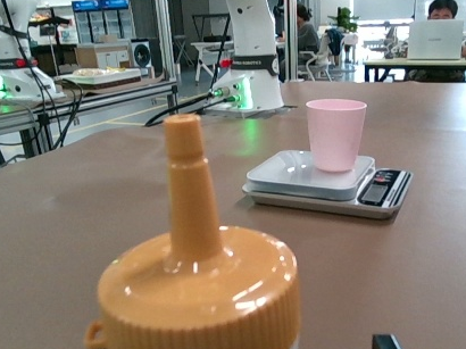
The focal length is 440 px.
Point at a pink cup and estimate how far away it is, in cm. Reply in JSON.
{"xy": [334, 119], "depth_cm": 53.2}
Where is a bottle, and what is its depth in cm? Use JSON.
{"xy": [198, 325], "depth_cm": 9.7}
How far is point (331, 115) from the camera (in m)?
0.531
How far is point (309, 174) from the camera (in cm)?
56.5
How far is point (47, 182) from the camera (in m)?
0.677
